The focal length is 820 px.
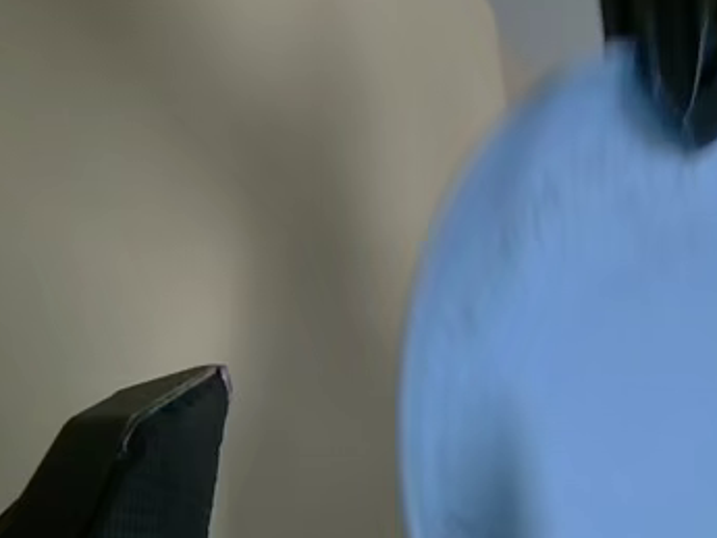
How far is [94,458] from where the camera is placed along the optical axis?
0.234ft

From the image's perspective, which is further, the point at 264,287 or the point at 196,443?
the point at 264,287

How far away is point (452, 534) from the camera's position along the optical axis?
0.13 m

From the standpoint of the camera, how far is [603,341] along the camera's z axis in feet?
0.50

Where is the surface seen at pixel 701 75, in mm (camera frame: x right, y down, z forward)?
(71, -40, 169)

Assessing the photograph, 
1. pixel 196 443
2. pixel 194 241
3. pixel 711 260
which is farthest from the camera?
pixel 194 241

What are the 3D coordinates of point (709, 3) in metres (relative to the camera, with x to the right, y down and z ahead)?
(0.070, -0.053, 0.163)

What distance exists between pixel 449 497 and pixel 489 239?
0.05 m

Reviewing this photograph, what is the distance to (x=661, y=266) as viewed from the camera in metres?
0.16

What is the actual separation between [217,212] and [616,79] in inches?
6.17

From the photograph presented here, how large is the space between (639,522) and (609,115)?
0.270ft

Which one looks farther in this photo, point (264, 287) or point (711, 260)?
point (264, 287)

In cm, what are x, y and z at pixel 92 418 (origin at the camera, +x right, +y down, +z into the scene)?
(-2.5, 1.4, 7.7)

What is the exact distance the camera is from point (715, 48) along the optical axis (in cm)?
16.7

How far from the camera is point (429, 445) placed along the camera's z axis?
134 millimetres

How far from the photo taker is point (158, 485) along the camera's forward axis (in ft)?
0.25

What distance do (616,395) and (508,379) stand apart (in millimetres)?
22

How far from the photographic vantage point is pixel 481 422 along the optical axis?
141 millimetres

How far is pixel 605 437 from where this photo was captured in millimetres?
144

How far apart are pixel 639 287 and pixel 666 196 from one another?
21 millimetres

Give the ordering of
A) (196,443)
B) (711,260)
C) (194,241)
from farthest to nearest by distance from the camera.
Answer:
1. (194,241)
2. (711,260)
3. (196,443)
